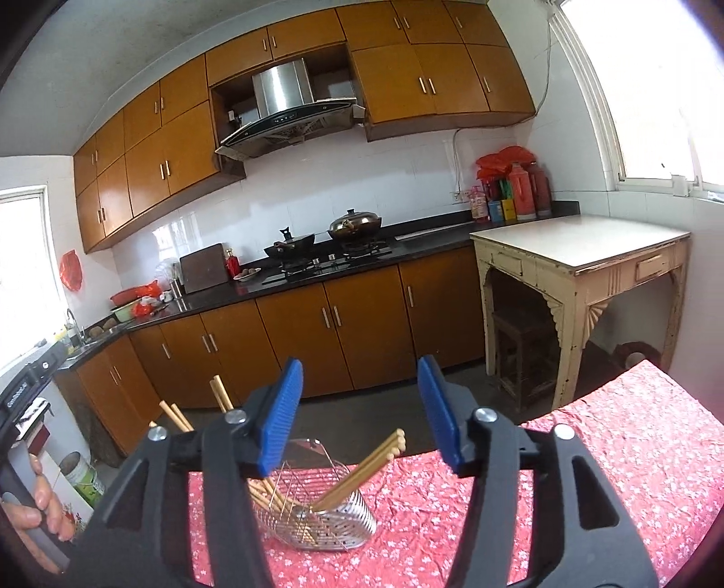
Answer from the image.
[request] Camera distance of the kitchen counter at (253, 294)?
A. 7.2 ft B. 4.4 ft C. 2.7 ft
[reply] B
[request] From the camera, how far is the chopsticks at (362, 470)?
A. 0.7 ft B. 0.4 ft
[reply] A
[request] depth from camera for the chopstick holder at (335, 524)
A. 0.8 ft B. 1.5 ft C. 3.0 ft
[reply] A
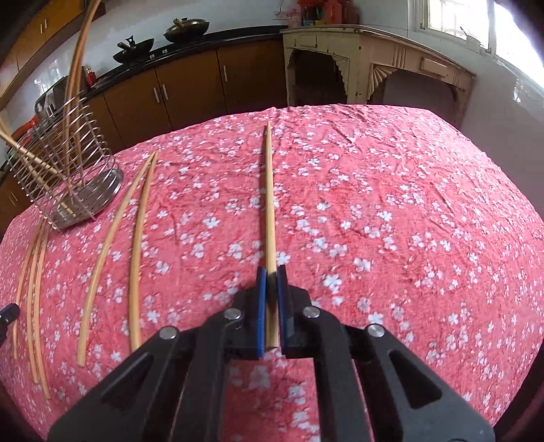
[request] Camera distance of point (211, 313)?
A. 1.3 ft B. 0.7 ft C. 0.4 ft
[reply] C
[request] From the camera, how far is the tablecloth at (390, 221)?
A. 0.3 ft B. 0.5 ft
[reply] B
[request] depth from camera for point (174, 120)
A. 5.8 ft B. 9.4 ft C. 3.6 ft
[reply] C
